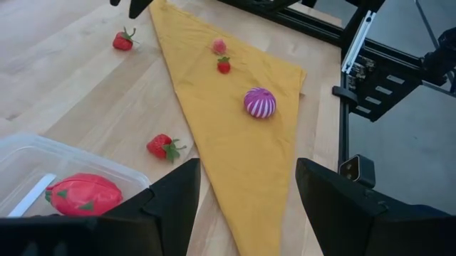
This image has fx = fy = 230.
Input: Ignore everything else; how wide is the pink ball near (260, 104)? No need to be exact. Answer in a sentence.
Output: My estimate is 0.05 meters.
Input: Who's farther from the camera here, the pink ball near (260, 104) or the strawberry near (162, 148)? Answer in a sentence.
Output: The pink ball sits farther back.
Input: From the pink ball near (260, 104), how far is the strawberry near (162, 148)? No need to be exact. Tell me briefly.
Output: Roughly 0.17 meters in a straight line.
